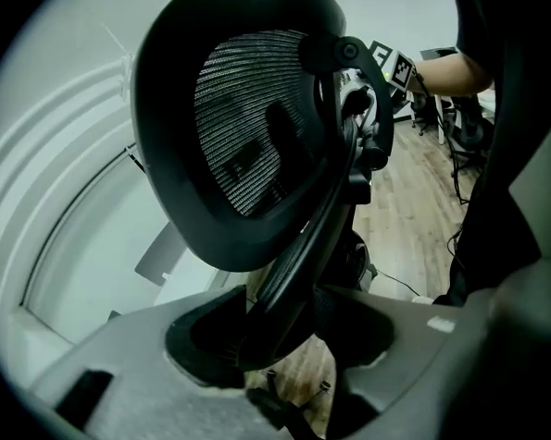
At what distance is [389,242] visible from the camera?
3.089ft

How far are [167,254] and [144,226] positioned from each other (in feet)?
1.251

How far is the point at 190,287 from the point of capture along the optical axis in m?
0.709

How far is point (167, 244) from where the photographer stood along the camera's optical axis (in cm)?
95.5

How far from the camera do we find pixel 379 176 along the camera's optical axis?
141.8 cm

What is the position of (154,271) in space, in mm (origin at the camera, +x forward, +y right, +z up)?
(845, -941, -401)

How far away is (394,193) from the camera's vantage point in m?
1.169

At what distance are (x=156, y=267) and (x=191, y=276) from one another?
39.9cm

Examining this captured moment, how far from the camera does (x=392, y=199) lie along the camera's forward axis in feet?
3.773

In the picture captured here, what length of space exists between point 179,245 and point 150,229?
35.8 centimetres

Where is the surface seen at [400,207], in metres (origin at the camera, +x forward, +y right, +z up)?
(1.048, 1.166, 0.116)

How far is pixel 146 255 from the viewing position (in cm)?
82.7

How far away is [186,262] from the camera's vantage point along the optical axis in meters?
0.920

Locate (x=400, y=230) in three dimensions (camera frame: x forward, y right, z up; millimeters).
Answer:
(937, 1042, -89)

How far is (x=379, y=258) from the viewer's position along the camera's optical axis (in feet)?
3.020
